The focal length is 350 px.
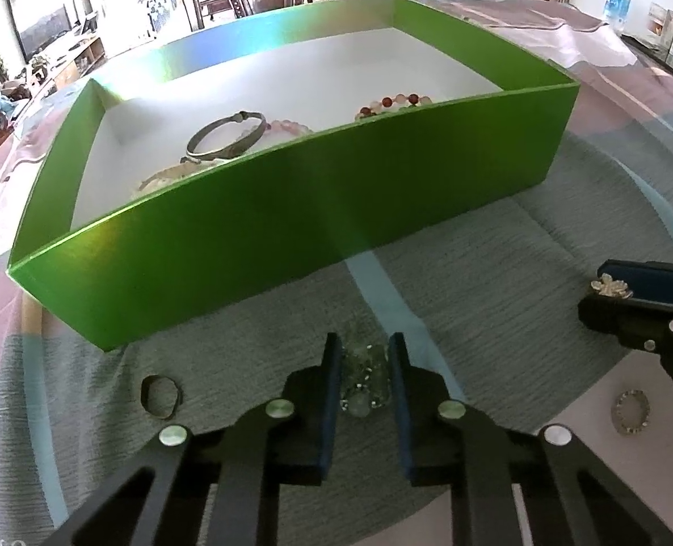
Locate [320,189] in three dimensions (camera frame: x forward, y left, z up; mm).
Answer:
(122, 6, 30)

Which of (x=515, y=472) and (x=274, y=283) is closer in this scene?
(x=515, y=472)

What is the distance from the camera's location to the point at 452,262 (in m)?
0.159

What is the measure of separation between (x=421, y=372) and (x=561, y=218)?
0.460 feet

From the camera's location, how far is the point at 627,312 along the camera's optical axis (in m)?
0.100

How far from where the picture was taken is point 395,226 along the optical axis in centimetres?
16.0

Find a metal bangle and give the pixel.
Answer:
[226, 136]

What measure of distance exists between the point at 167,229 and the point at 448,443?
10.4 centimetres

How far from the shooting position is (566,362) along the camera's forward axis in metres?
0.124

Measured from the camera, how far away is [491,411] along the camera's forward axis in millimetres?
119

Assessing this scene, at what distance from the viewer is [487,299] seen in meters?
0.146

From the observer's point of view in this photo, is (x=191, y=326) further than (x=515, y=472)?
Yes

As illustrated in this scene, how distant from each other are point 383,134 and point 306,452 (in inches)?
3.91

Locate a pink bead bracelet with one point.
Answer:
(290, 126)

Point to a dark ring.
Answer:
(161, 395)

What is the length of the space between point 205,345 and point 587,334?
0.570 feet

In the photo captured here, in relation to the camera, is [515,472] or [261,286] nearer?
[515,472]

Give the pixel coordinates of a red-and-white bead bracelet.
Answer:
(393, 103)

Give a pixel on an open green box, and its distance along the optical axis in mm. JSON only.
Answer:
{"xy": [306, 212], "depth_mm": 129}

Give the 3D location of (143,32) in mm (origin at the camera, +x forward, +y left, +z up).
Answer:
(3096, 2509, 2933)

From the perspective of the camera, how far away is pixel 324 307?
15.2 cm

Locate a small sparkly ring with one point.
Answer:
[630, 412]

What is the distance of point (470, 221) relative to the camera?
0.173 metres
